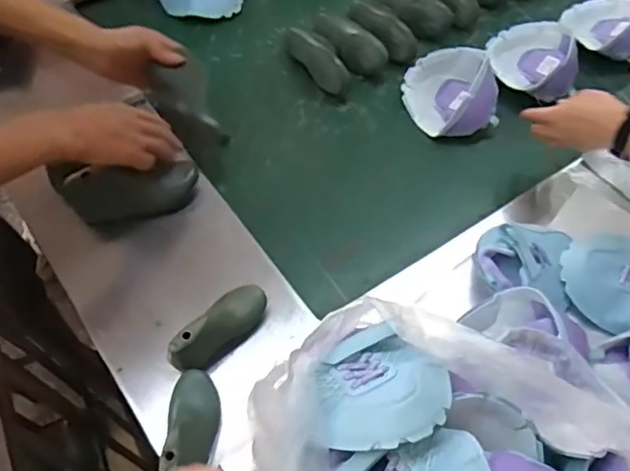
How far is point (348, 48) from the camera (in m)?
0.934
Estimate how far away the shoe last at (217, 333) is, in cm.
67.0
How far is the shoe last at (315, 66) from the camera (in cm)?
93.6
